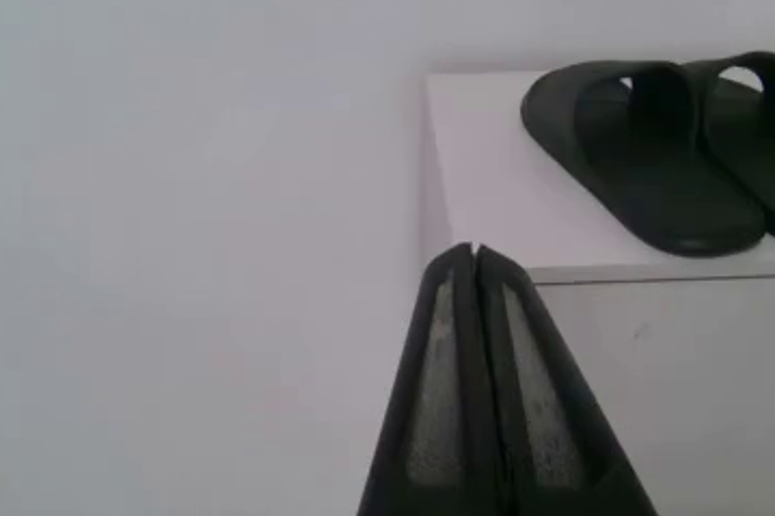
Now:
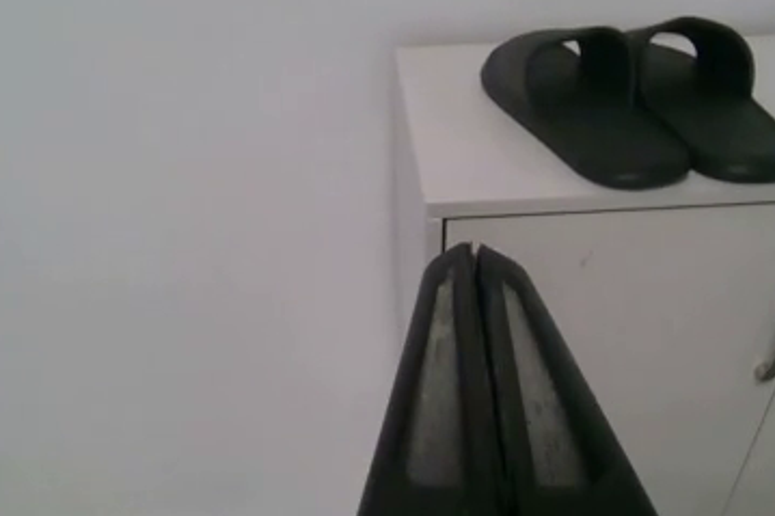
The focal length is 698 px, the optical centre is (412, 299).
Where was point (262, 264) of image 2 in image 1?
[279, 297]
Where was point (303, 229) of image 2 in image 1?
[323, 263]
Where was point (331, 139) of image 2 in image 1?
[355, 168]
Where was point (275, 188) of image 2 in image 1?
[294, 219]
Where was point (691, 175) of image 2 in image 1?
[766, 241]
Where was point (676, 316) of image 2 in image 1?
[740, 394]
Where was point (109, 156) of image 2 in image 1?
[118, 182]
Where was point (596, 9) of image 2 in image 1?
[649, 33]
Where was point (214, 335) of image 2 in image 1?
[227, 369]
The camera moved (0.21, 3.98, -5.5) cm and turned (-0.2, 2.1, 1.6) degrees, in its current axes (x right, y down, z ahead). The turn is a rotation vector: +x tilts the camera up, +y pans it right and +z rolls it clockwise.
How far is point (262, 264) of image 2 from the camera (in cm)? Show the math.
Same point in image 1: (279, 297)
Lens distortion: small
Without the rotation = (279, 297) rotated by (0.2, -2.1, -1.6) degrees = (252, 299)
Disparity in y = 299 - 264 = 35 px
Pixels from centre = 299 - 299 = 0 px
Depth = (focal length · move down - pixels from centre · move ahead) / disparity = (698 · 3.98 - 0 · (-5.5)) / 35 = (2778.04 - 0) / 35 = 2778.04 / 35 = 79.4 cm
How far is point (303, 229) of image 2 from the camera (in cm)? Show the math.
Same point in image 1: (323, 263)
Lens distortion: small
Without the rotation = (323, 263) rotated by (0.2, -2.1, -1.6) degrees = (296, 263)
Disparity in y = 263 - 229 = 34 px
Pixels from centre = 263 - 299 = -36 px
Depth = (focal length · move down - pixels from centre · move ahead) / disparity = (698 · 3.98 - (-36) · (-5.5)) / 34 = (2778.04 - 198) / 34 = 2580.04 / 34 = 75.9 cm
